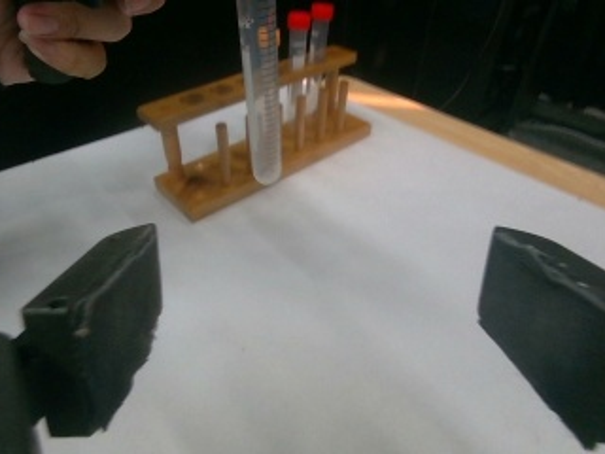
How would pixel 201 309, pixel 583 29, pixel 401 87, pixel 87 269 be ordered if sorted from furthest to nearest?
pixel 583 29 > pixel 401 87 > pixel 201 309 > pixel 87 269

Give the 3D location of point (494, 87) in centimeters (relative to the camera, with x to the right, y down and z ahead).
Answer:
(70.9, -51.6, 156.0)

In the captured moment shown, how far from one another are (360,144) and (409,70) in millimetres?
1210

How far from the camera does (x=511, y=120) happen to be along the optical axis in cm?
158.8

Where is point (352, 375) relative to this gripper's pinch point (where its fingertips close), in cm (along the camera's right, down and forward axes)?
(2.8, 8.4, 14.0)

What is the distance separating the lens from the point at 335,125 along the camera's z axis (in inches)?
17.86

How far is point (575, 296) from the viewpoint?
6.9 cm

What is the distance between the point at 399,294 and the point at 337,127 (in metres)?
0.22

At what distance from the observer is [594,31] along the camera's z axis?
1765mm

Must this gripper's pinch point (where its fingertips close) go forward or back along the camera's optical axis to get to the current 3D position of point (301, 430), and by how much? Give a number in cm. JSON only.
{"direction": "forward", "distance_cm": 11.3}

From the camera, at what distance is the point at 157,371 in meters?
0.25

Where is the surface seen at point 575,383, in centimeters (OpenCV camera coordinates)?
(4.5, 2.6, 7.0)

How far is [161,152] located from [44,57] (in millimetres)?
247

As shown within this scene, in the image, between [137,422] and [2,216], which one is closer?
[137,422]

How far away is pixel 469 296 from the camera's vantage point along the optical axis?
30.3cm

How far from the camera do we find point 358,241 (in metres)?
0.34

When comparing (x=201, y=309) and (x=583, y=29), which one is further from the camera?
(x=583, y=29)

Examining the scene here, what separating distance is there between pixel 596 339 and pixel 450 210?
32.5 centimetres

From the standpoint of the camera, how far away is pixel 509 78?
5.073 feet

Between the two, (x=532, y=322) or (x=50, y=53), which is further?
(x=50, y=53)

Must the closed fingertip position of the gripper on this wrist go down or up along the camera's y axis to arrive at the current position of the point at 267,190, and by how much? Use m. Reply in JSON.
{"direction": "up", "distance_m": 0.042}

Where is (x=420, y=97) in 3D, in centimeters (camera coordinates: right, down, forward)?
(44.0, -48.5, 156.3)

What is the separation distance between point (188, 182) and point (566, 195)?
0.35 meters

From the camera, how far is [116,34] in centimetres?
20.8

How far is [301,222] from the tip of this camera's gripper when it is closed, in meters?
0.25

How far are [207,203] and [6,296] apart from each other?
16.7 cm

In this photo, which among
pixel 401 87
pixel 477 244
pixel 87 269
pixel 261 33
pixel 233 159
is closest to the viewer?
pixel 87 269
